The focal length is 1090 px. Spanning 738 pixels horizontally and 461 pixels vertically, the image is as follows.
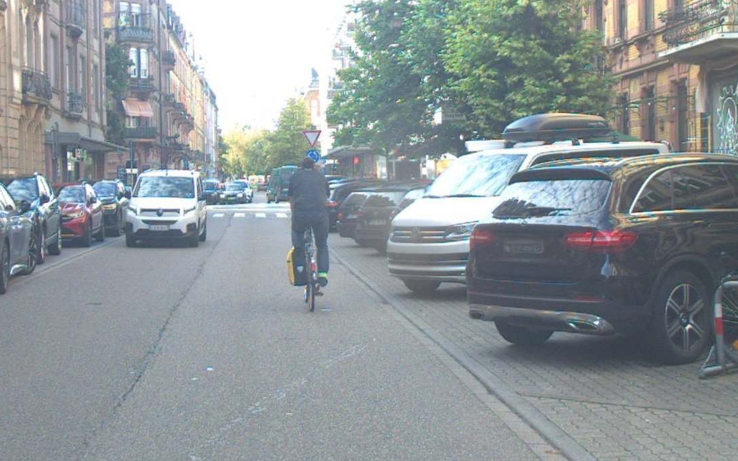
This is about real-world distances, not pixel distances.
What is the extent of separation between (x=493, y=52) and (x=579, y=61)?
2.70 metres

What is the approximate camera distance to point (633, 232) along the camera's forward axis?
342 inches

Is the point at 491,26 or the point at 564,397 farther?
the point at 491,26

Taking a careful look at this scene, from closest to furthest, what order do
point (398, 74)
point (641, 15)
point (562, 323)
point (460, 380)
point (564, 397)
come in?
point (564, 397) → point (460, 380) → point (562, 323) → point (641, 15) → point (398, 74)

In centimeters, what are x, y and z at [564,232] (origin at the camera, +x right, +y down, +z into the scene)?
(159, 1, 902)

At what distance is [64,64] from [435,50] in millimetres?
15522

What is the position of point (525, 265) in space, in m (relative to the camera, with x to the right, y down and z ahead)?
(1.29, 0.27, 9.15)

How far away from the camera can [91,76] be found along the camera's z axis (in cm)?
5102

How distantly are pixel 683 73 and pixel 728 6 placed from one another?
11.8 ft

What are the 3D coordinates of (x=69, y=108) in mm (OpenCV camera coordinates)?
(-13115, -5075, 46570)

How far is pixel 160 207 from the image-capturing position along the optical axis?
25.9m

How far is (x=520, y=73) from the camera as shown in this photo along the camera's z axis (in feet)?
109

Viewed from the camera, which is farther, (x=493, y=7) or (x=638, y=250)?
(x=493, y=7)

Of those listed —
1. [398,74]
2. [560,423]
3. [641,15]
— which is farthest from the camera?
[398,74]

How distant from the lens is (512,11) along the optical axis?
101 ft

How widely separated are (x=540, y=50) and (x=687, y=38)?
465cm

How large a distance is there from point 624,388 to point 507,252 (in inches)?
61.6

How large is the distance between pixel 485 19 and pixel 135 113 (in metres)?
49.1

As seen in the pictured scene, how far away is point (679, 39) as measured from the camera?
28.5 meters

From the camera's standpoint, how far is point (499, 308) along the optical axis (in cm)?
929

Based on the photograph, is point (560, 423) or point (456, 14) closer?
point (560, 423)

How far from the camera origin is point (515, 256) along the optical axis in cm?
924

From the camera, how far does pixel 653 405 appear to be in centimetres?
744
